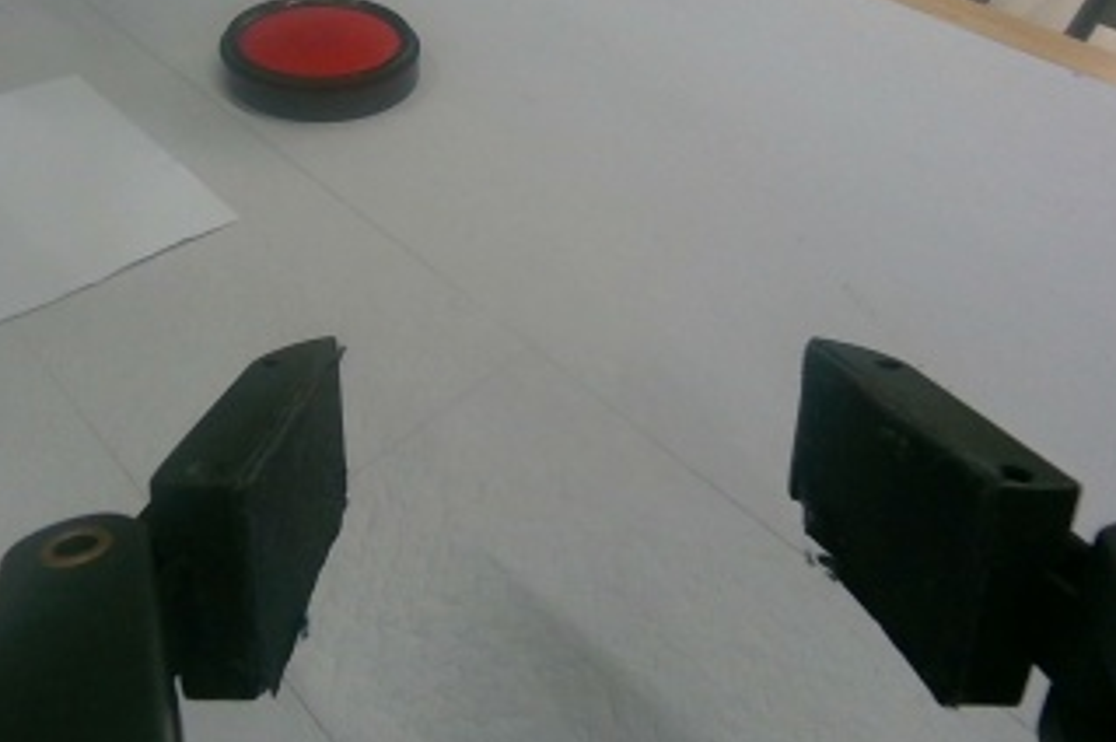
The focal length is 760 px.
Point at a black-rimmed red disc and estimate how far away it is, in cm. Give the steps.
Location: (320, 50)
Edges: (222, 57), (414, 57)
Span in the image = 414 − 222 = 192 px
Actual span ≈ 6.4 cm
Distance from the camera = focal length × actual span / span in the image = 760 × 6.4 / 192 = 25.3 cm
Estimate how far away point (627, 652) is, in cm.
14.3
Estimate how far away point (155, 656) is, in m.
0.052
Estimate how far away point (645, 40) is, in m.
0.312
